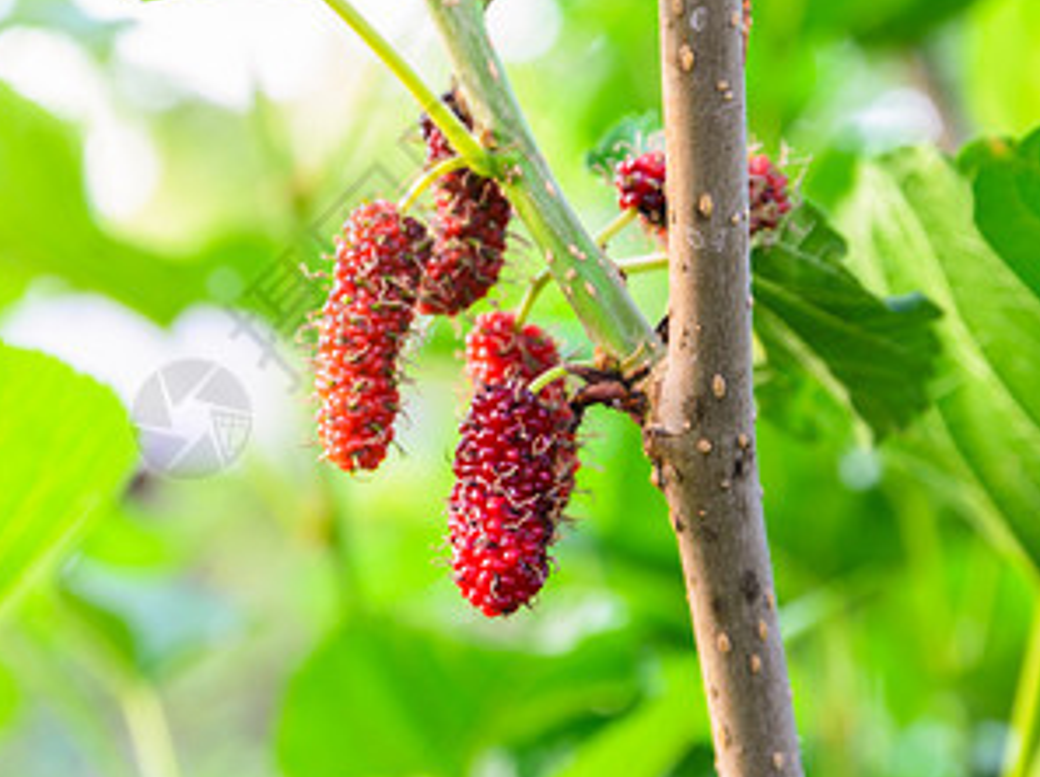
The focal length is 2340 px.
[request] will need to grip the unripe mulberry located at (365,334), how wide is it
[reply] The width across the unripe mulberry located at (365,334) works out to 0.010 meters.
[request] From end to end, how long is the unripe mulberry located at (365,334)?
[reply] The real-world length of the unripe mulberry located at (365,334) comes to approximately 0.031 meters.
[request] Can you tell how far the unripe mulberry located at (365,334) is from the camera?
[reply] The scene depth at the unripe mulberry located at (365,334) is 0.274 meters.
